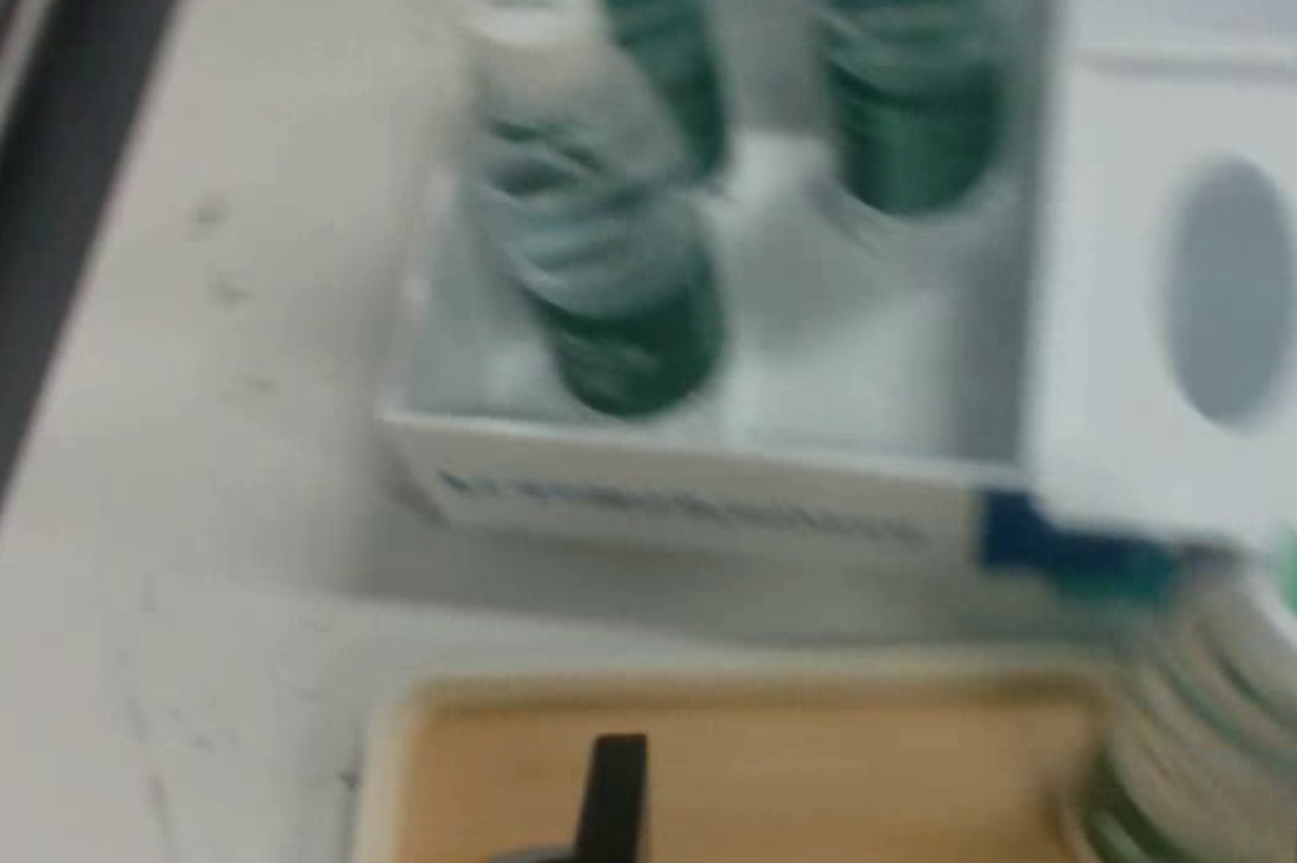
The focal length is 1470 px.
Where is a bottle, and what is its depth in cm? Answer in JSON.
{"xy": [596, 235], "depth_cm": 39.9}
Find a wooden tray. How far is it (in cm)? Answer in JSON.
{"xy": [856, 808], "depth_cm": 43.2}
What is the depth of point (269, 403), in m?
0.532
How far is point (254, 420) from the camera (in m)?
0.530
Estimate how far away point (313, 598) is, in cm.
49.9
